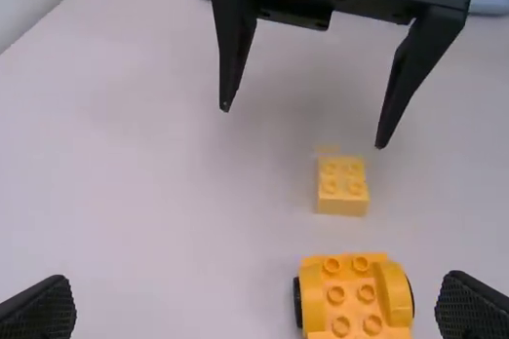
Operator: If you swept your eyes down from the top edge of the picture, which of the black wheel near (297, 316) or the block near (342, 187) would you come to first?
Robot: the block
Operator: To extend this photo's scene beyond the block near (342, 187), continuing away from the gripper, should I add canvas on the right or left edge?
Robot: right
Operator: Is less or more of the block near (342, 187) found on the photo's left half than on its right half?
Robot: less
